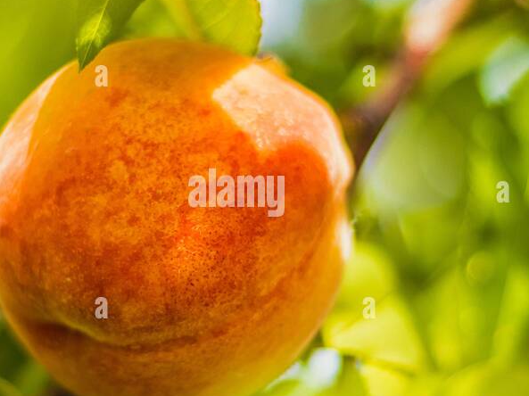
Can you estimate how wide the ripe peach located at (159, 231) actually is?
Approx. 2.5 in.
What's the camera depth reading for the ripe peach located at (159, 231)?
Approx. 9.3 in.
